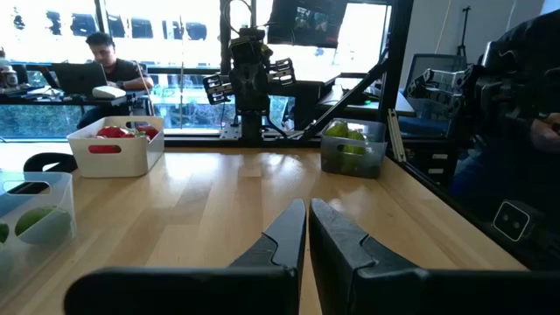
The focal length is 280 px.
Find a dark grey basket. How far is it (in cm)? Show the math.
Location: (351, 164)
Edge pixels: (321, 144), (385, 151)
Size in the image = √((385 - 321)² + (151 - 144)²) = 64 px
True size ≈ 13.0 cm
Distance = focal length · true size / size in the image = 280 · 13.0 / 64 = 56.9 cm
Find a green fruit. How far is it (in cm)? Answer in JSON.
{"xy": [31, 217], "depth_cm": 33.7}
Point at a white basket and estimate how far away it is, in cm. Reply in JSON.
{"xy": [131, 163], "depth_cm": 55.7}
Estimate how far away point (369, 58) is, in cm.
352.8
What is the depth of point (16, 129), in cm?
313.7
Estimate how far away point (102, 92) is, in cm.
195.4
